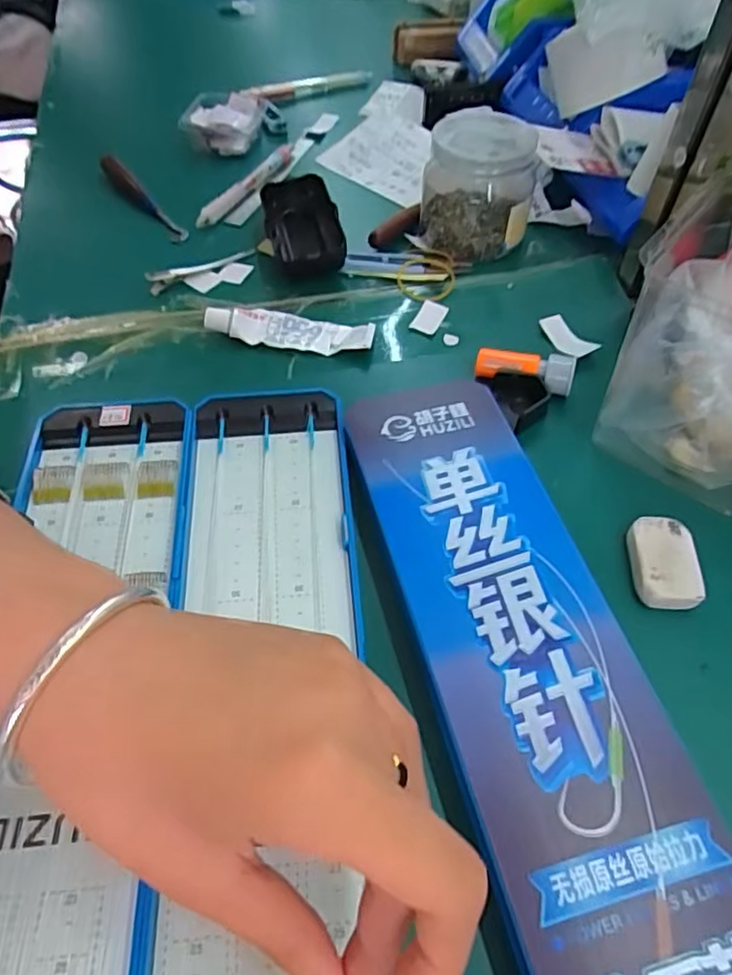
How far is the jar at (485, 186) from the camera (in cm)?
46.4
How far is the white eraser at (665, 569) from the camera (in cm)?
31.3
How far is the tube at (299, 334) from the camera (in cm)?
41.6
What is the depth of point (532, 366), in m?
0.375
